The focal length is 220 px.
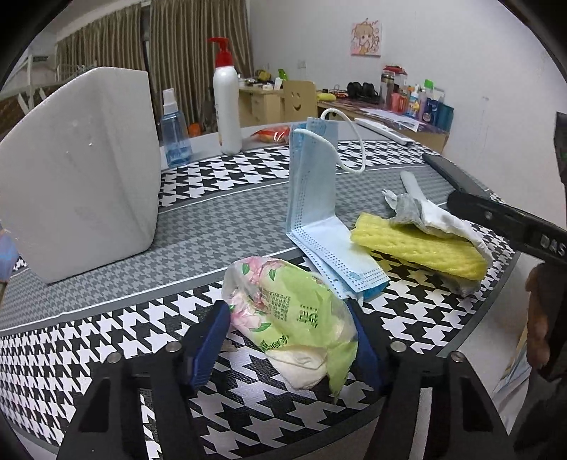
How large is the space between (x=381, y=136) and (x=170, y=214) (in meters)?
0.49

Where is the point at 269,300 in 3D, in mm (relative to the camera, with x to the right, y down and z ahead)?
(-8, 27, 105)

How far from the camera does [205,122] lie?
2.83 metres

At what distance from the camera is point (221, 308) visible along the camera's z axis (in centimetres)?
10.3

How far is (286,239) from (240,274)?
0.07 m

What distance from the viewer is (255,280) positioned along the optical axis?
4.43 inches

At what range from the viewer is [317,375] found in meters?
0.09

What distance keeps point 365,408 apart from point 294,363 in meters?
0.05

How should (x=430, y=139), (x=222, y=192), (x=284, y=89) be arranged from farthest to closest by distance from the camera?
(x=284, y=89)
(x=430, y=139)
(x=222, y=192)

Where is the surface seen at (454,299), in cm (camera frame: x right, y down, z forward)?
(13.7, 4.3, 13.4)

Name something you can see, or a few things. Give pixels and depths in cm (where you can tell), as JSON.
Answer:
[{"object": "white foam box", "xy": [78, 177]}, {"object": "green tissue packet", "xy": [294, 308], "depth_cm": 9.7}, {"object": "houndstooth table", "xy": [106, 340]}, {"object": "folded blue face mask", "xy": [319, 226], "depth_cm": 18.0}]

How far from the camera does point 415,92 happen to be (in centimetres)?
79.7

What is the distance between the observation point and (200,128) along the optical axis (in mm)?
2919

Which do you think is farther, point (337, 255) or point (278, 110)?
point (278, 110)

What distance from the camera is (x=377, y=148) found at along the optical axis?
366 mm

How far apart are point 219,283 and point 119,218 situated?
9.8cm

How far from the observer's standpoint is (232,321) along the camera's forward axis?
0.11 meters

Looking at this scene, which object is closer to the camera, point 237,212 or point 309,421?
point 309,421
